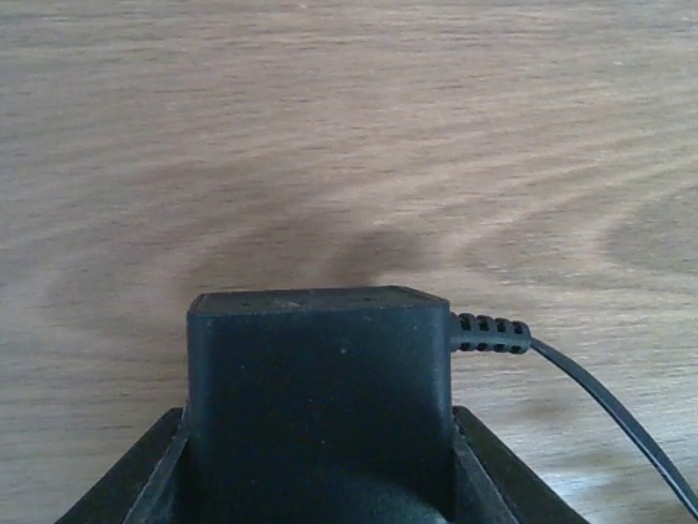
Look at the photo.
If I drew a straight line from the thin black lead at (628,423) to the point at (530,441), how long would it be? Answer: 1.9 cm
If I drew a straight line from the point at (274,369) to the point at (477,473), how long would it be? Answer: 2.8 cm
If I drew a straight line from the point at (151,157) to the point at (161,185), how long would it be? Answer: 0.5 cm
